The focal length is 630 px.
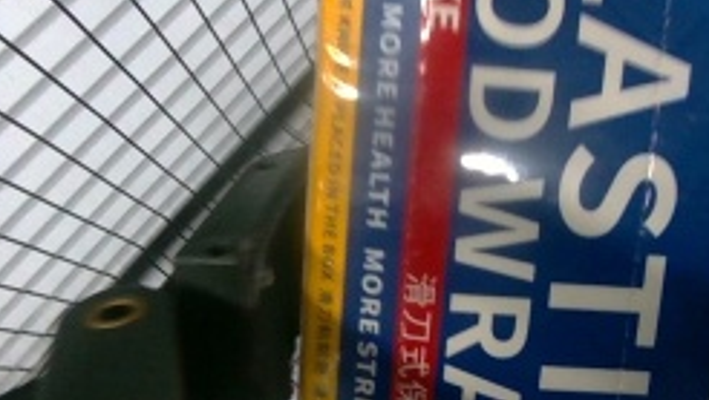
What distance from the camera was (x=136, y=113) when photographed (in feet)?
0.788

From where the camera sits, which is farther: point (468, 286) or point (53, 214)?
point (53, 214)

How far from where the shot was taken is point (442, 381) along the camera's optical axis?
6.9cm

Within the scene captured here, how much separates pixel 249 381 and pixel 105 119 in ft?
0.646

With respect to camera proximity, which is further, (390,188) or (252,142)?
(252,142)

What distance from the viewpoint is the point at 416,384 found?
2.73 inches

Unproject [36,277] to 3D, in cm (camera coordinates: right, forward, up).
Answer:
(-10.6, 22.6, -2.6)

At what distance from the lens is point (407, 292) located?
0.068 metres

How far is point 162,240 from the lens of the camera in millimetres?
224

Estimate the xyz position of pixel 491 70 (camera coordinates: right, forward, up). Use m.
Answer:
(0.014, 0.063, 0.013)

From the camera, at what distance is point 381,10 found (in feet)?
0.208

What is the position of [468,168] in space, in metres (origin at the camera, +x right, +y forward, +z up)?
(0.012, 0.065, 0.003)

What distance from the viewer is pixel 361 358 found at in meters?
0.070

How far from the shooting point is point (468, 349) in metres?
0.068

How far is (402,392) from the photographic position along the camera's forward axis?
0.070 meters

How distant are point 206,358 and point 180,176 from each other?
17.3cm

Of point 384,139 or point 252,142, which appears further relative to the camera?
point 252,142

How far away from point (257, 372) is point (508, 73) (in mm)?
40

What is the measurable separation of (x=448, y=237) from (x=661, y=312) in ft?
0.080

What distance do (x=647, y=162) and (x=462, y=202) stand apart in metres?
0.020

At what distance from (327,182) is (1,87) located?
22.1 centimetres
